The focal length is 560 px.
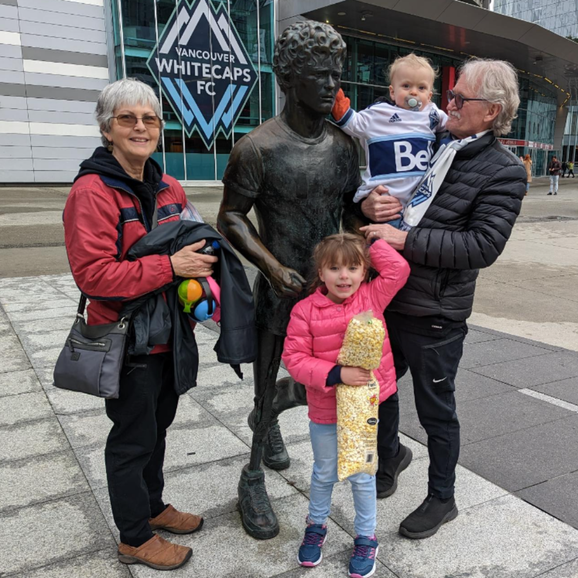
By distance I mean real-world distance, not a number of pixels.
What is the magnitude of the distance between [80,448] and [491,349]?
3544 mm

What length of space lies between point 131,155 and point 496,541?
2160 millimetres

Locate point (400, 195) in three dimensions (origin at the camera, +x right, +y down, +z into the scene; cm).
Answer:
(47, -40, 238)

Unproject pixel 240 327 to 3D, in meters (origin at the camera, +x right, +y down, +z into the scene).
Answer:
(-0.19, 0.15, 2.14)

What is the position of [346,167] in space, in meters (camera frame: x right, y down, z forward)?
(0.25, -0.52, 2.39)

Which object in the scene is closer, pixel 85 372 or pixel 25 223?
pixel 85 372

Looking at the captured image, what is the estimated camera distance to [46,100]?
23.4 metres

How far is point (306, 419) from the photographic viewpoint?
3.61 meters

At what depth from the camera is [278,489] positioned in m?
2.79

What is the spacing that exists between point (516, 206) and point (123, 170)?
59.4 inches

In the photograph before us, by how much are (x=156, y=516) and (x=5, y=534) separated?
64 cm

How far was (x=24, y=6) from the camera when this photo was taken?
22203 millimetres

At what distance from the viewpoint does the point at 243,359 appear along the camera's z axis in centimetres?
220

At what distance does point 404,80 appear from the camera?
234 centimetres

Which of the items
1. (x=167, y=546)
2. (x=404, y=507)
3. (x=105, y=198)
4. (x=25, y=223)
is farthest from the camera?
(x=25, y=223)

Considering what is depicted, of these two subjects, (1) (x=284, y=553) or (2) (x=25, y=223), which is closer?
(1) (x=284, y=553)

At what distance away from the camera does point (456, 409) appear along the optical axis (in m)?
3.77

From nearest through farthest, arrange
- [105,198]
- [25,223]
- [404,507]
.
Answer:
1. [105,198]
2. [404,507]
3. [25,223]

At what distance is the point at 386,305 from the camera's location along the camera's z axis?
2174 mm

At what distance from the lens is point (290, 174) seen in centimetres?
227

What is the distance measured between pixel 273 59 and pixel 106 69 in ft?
82.3

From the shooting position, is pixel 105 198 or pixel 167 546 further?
pixel 167 546

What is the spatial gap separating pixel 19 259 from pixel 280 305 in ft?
26.9
